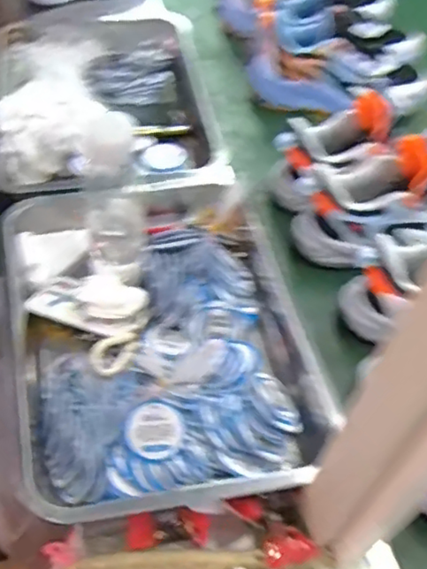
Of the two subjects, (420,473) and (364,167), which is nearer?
(420,473)

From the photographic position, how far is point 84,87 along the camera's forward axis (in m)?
0.84

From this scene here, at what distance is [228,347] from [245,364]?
21 mm

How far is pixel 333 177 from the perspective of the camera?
0.67m

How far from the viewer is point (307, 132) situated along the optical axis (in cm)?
73.5

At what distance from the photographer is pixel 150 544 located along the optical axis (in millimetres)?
460

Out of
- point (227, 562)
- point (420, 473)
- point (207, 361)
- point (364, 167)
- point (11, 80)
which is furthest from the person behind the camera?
point (11, 80)

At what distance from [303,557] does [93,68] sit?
686 millimetres

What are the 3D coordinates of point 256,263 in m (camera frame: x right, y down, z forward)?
(0.043, -0.020, 0.648)

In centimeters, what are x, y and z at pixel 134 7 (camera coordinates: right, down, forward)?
(-13.5, -46.2, 108.9)

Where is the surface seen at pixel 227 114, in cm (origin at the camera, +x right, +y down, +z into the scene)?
(1.7, -23.2, 89.2)

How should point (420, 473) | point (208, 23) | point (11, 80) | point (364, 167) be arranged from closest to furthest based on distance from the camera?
point (420, 473) < point (364, 167) < point (11, 80) < point (208, 23)

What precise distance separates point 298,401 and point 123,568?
20.9 cm

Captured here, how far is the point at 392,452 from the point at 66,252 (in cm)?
41.1

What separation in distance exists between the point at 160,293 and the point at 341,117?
1.045ft

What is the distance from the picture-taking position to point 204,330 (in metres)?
0.59

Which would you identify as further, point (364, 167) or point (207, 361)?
point (364, 167)

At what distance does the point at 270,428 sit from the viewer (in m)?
0.52

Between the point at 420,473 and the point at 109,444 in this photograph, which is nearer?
the point at 420,473

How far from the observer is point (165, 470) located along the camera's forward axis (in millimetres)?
482

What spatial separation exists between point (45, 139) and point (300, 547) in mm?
506

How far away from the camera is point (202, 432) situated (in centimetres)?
50.4

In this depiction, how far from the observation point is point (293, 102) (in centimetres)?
88.8
